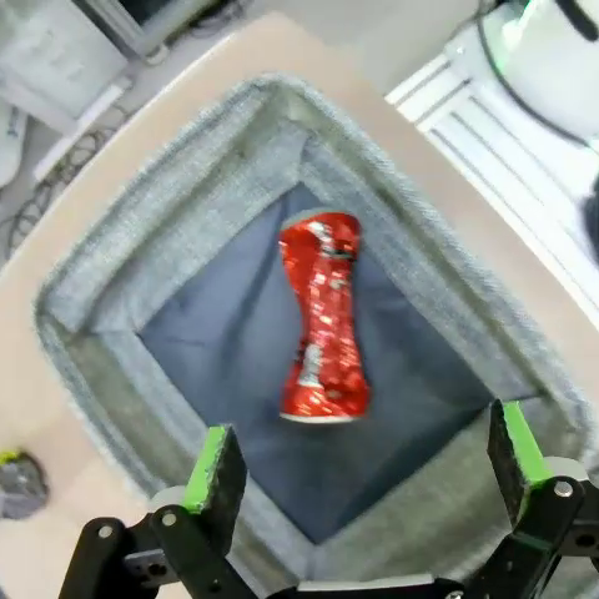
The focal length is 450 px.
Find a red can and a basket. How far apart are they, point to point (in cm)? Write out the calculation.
Red can: at (323, 318), depth ≈ 25.6 cm
Basket: at (95, 292), depth ≈ 26.6 cm
Gap across the image ≈ 15.3 cm
Depth gap = 26.6 − 25.6 = 1.0 cm
Straight-line distance = √(gap across the image² + depth gap²) = √(15.3² + 1.0²) = 15.3 cm
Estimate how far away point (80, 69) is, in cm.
95.6
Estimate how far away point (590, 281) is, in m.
0.429
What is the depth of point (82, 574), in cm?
7.3
